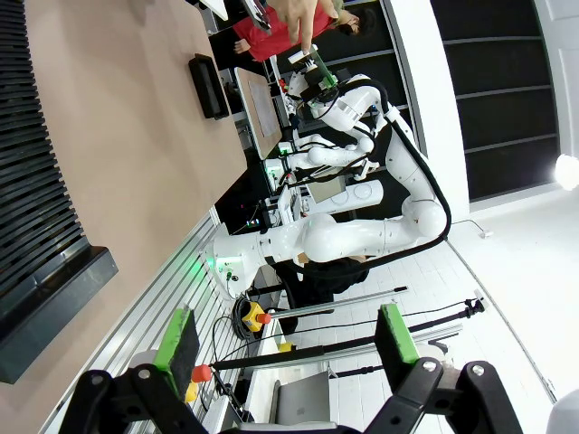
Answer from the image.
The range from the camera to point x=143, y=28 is 53.1 cm.
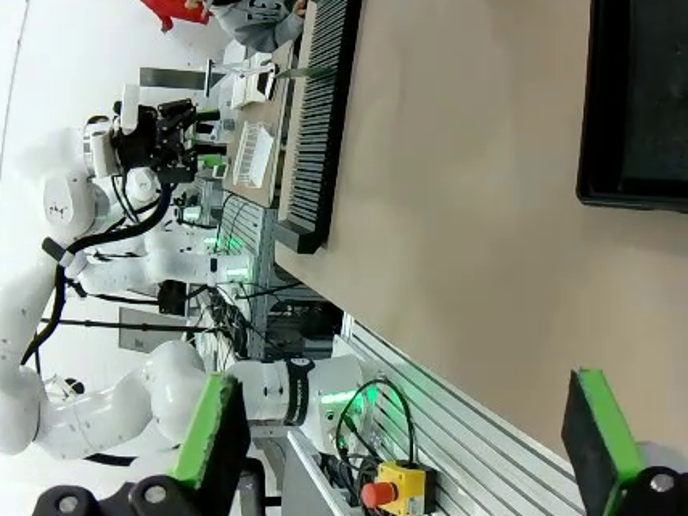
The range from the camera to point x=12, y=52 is 437.8 cm.
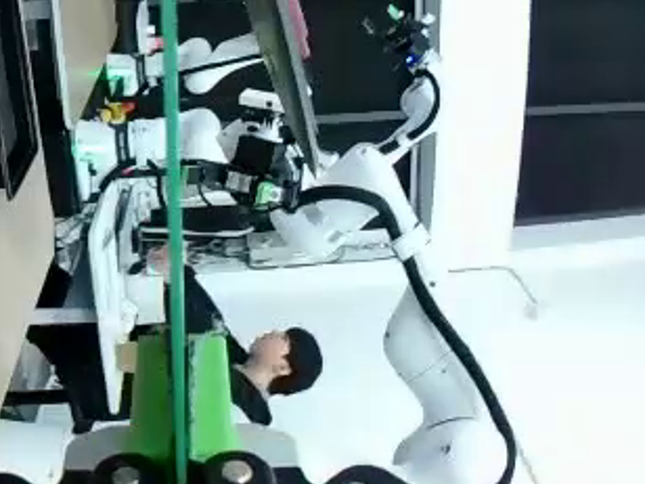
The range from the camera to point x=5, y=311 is 69.1 cm.
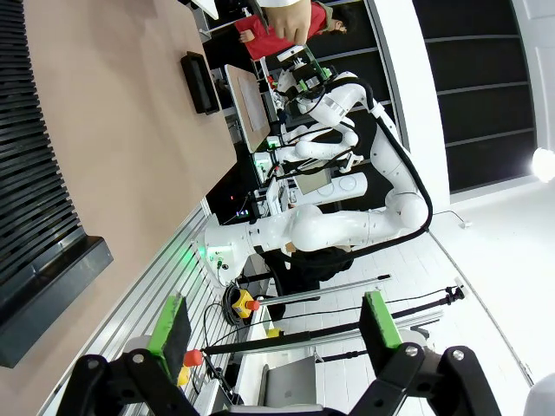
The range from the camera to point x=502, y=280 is 293.6 cm.
